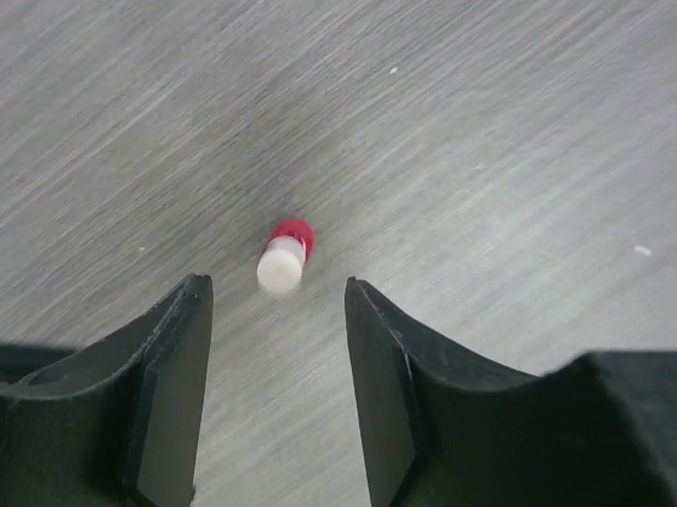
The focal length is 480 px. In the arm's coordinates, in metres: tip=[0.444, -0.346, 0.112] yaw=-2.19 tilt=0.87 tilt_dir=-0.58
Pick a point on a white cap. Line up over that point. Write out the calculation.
White cap: at (282, 262)
Going straight down, the gripper lands at: (280, 283)
Error right in the picture ≈ 0.000 m
Error up in the picture ≈ 0.006 m
Picture right, in the arm's axes = (cos(yaw), sin(yaw)) = (cos(-2.19), sin(-2.19)) = (-0.580, -0.814)
Picture up, in the arm's axes = (-sin(yaw), cos(yaw)) = (0.814, -0.580)
Move = error right × picture right + error up × picture up = 0.000 × (-0.580, -0.814) + 0.006 × (0.814, -0.580) = (0.005, -0.003) m
New position = tip + move = (0.444, -0.346) + (0.005, -0.003) = (0.449, -0.349) m
Length of the move = √(0.005² + (-0.003)²) = 0.006 m
Lined up before moving (within 0.02 m)? 0.006 < 0.02, so yes
